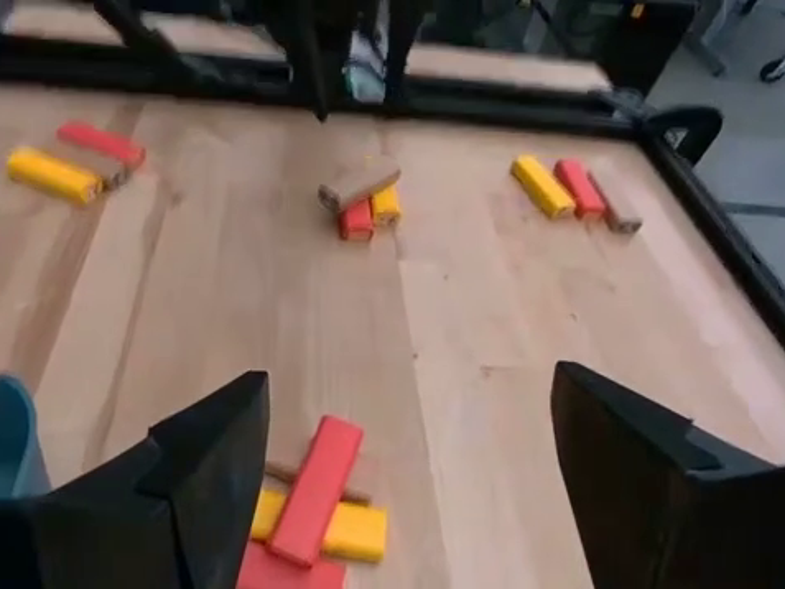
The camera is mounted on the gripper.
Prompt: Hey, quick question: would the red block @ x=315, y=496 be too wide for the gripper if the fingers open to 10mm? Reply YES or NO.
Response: YES.

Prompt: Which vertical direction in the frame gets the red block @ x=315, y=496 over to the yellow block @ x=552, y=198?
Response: Up.

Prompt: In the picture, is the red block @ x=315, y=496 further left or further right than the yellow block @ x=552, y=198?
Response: Left.

